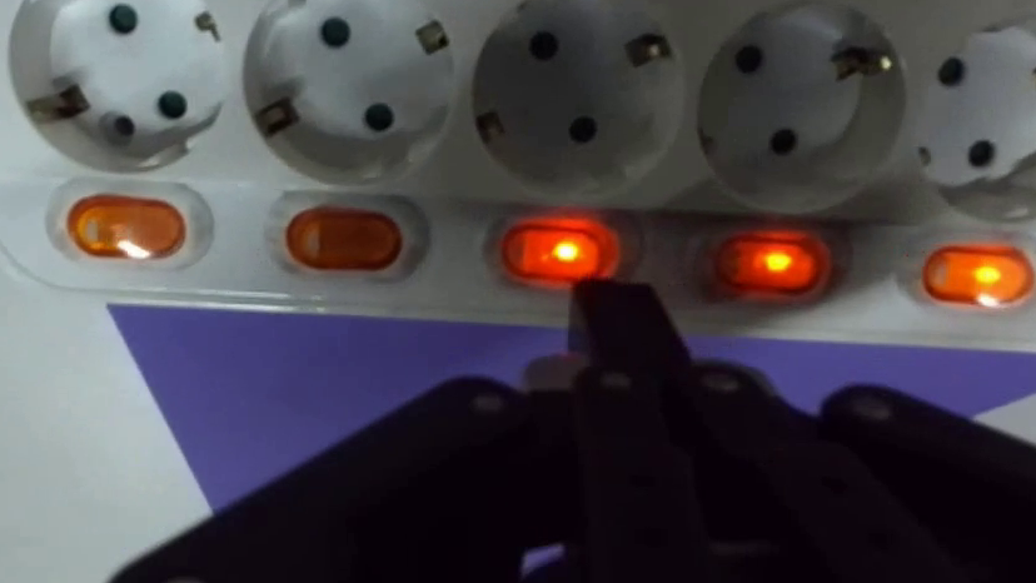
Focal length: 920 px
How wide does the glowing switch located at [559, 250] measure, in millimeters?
roughly 13 millimeters

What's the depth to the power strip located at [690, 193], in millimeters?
roughly 176 millimeters

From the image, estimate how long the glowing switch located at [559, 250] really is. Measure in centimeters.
roughly 2.3 centimeters

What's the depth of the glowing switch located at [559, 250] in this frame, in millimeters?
roughly 178 millimeters

